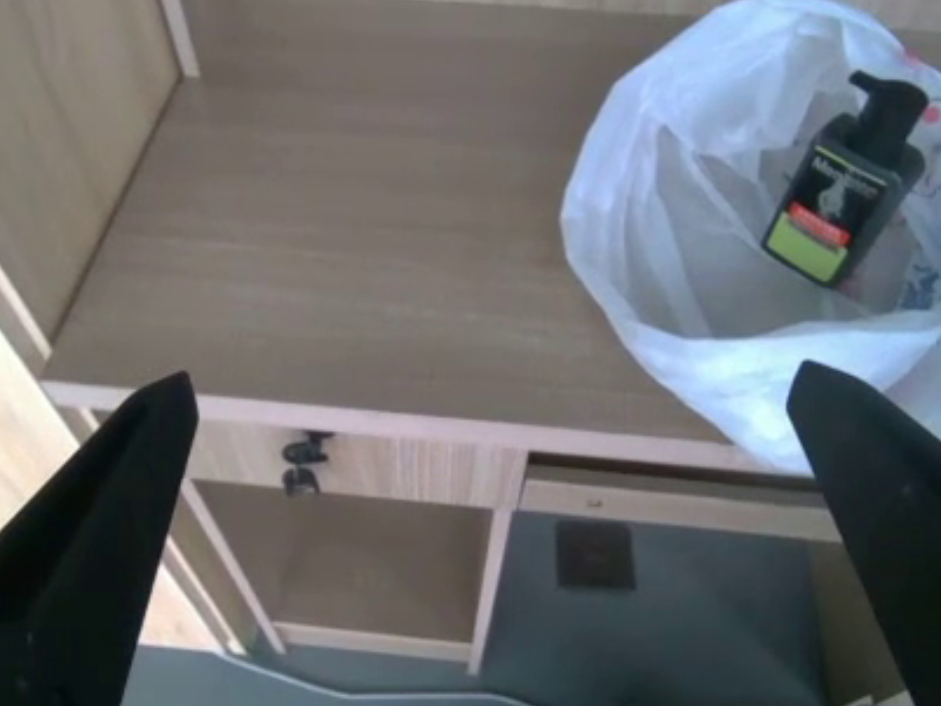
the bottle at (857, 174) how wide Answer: That'd be about 61 mm.
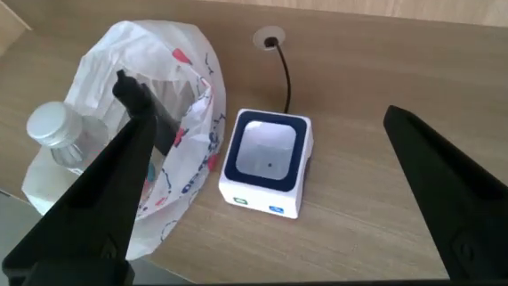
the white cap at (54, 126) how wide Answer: That'd be about 46 mm.
